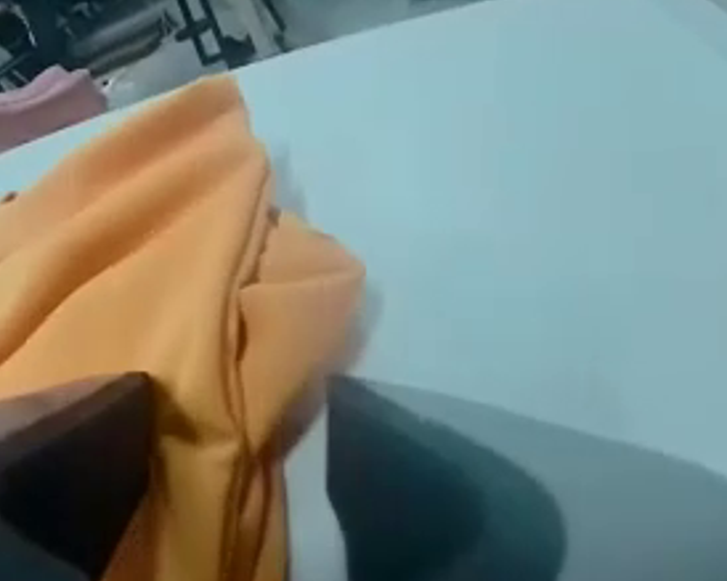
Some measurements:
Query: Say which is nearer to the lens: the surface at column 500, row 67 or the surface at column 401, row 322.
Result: surface at column 401, row 322
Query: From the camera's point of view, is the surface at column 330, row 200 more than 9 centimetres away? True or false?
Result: true
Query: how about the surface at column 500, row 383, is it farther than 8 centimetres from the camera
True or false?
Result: true
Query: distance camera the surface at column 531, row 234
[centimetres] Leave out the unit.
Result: 14.3
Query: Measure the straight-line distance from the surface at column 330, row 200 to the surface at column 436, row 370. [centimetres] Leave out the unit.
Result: 8.5
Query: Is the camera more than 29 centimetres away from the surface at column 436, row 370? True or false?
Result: false
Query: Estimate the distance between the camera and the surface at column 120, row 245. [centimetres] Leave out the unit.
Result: 11.8
